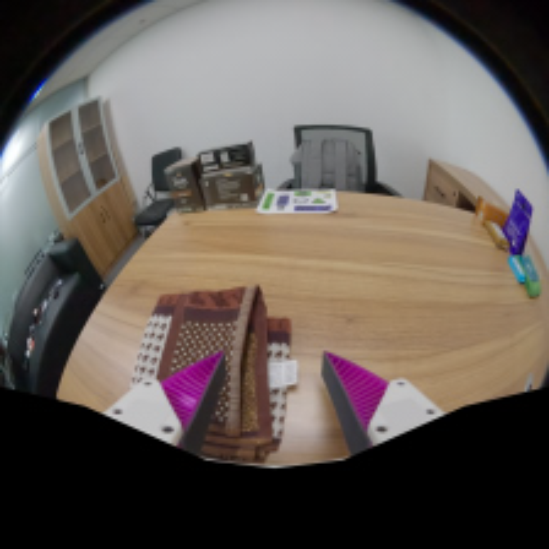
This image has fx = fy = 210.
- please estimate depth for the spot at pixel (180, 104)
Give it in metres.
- 1.187 m
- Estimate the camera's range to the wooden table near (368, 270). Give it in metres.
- 0.325 m
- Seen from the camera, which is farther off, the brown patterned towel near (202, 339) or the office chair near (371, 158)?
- the office chair
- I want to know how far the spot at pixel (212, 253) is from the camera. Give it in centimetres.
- 40.5 cm
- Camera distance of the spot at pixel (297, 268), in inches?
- 13.7 in
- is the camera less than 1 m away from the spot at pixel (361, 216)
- yep
